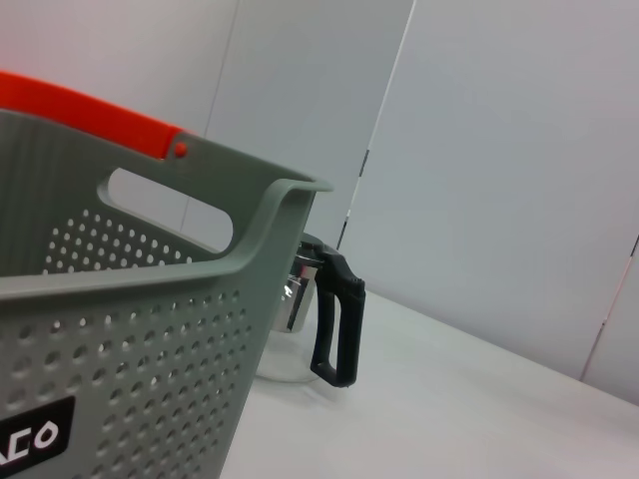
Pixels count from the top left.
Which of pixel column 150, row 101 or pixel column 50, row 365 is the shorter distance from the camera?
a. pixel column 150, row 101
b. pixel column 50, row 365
b.

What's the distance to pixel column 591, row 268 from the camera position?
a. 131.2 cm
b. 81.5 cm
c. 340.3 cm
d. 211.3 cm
b.

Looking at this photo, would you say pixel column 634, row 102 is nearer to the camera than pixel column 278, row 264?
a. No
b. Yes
a.

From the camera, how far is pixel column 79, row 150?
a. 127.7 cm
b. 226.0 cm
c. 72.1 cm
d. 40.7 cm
d.

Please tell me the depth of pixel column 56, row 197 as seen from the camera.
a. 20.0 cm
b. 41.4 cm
b.

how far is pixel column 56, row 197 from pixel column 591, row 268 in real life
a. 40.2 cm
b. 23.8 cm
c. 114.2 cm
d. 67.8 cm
d.

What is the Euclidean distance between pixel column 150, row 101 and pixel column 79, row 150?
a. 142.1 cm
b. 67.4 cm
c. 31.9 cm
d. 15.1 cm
d.

